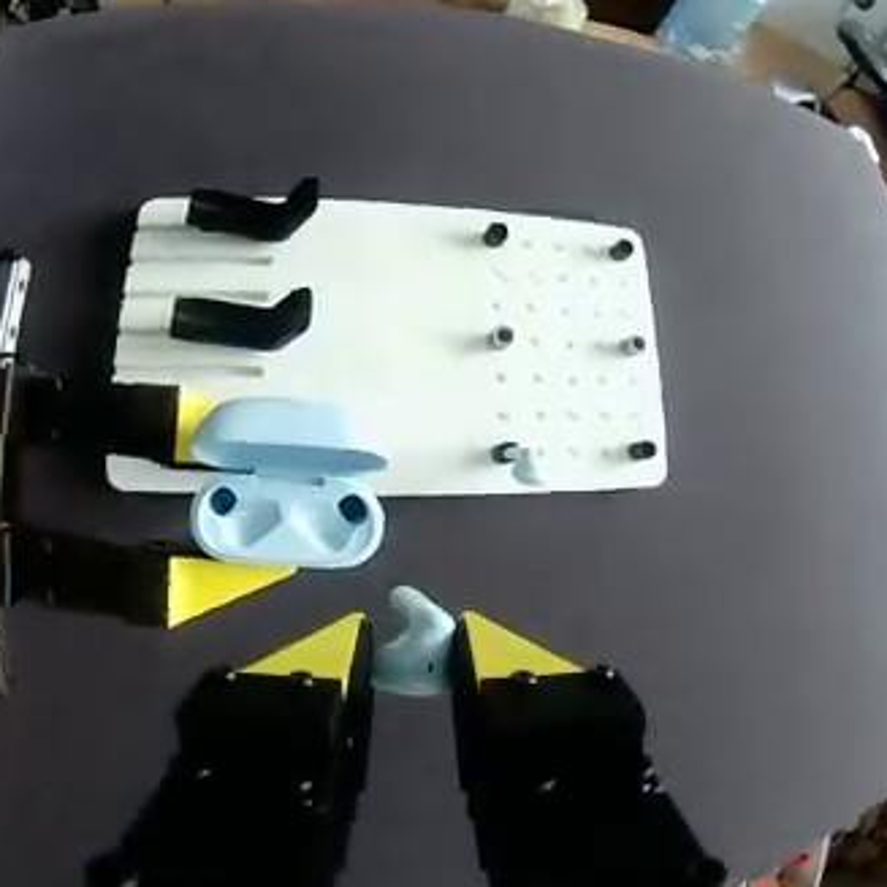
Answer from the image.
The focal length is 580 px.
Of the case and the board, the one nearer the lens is the case.
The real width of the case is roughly 0.040 meters.
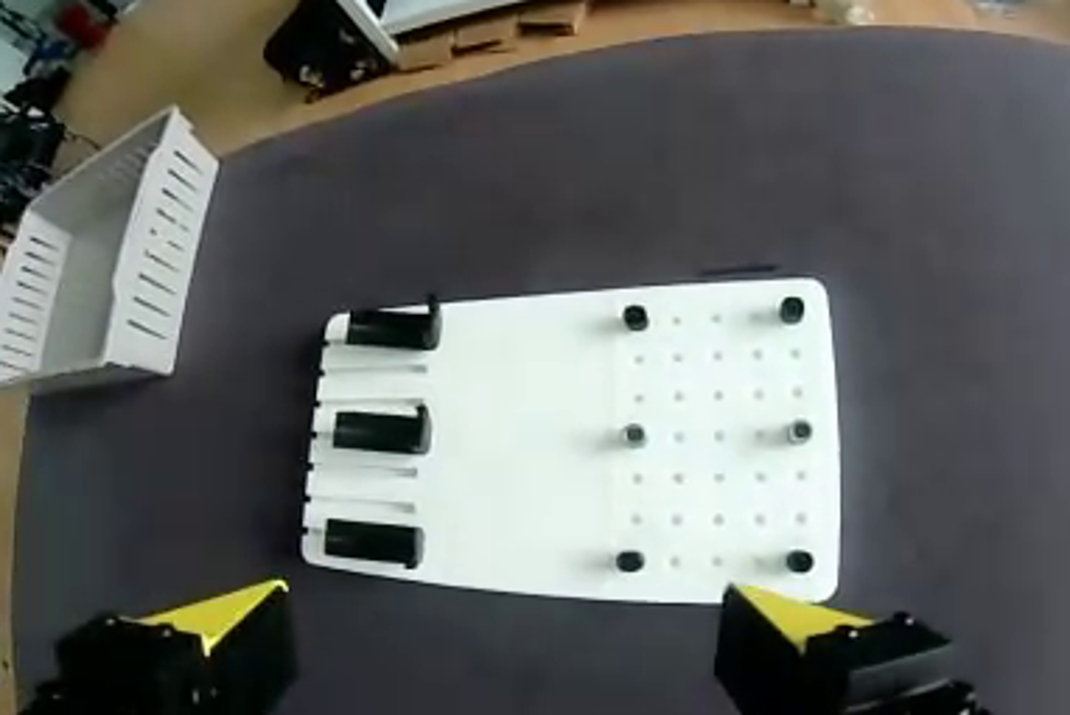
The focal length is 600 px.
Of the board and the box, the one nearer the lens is the board.
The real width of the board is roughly 0.158 meters.
